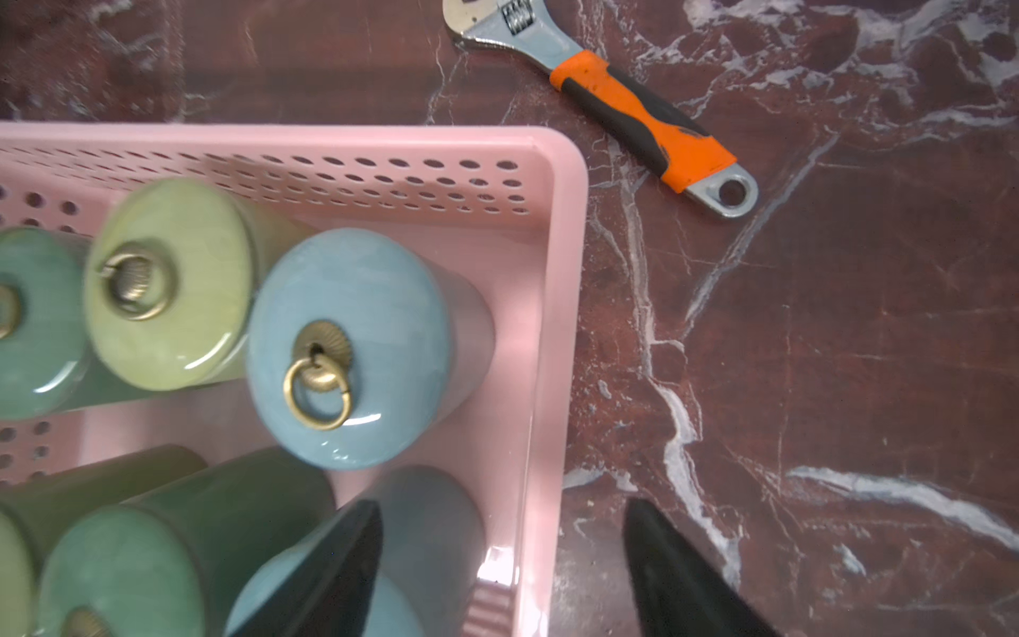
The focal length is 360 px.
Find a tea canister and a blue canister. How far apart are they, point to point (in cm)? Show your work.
Tea canister: pixel (189, 246), depth: about 13.0 cm
Blue canister: pixel (373, 333), depth: about 11.7 cm
Gap across the image: about 7.7 cm
Depth gap = 13.0 - 11.7 = 1.3 cm
Straight-line distance = sqrt(gap across the image^2 + depth gap^2) = sqrt(7.7^2 + 1.3^2) = 7.8 cm
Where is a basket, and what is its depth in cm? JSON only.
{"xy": [475, 195], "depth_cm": 16.8}
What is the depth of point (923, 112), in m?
0.17
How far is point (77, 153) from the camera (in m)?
0.17
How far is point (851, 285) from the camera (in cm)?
17.7
